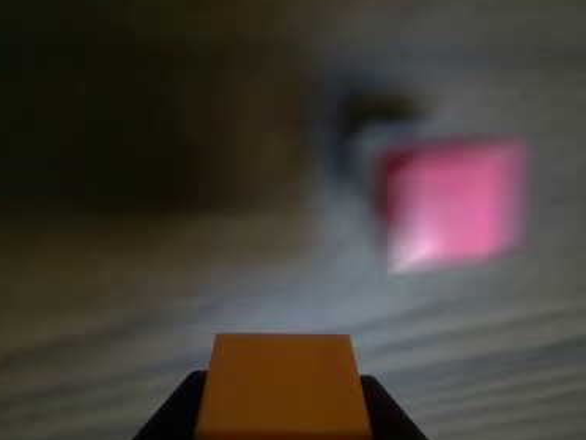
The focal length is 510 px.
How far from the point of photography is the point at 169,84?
15.7cm

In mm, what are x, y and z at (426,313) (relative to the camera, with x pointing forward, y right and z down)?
(187, 48, 34)

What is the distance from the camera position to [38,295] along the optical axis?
0.17m

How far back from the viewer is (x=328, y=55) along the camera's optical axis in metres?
0.16

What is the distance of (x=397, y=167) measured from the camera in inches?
4.87

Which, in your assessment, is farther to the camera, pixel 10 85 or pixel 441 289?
pixel 441 289

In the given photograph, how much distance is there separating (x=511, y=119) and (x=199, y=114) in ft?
0.34

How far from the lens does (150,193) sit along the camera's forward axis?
165mm

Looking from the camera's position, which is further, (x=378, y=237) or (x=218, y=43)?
(x=378, y=237)

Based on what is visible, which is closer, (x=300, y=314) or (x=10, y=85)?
(x=10, y=85)

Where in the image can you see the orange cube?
[285,388]

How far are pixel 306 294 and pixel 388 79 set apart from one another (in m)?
0.08

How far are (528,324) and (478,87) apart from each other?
0.09 metres

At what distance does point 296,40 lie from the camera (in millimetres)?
157

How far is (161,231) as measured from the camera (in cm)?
16.9

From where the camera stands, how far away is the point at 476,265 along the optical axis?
0.604ft

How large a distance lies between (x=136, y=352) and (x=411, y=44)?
0.14 metres

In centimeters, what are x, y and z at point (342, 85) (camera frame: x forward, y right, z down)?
(16.3, 1.6, -4.3)
